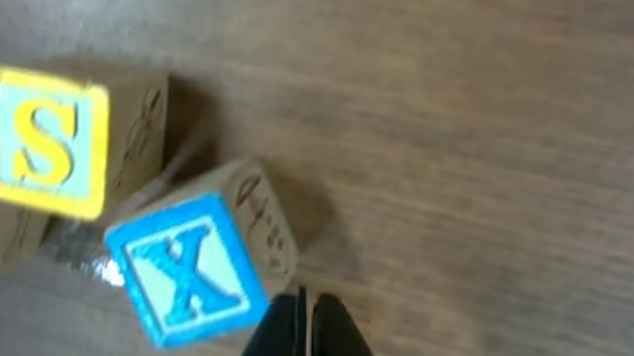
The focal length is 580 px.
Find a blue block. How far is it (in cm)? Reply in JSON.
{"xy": [196, 290], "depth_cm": 12.3}
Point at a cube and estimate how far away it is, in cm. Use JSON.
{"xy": [72, 111], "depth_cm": 12.0}
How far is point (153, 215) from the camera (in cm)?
12.1
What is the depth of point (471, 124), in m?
0.136
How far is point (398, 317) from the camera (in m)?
0.148
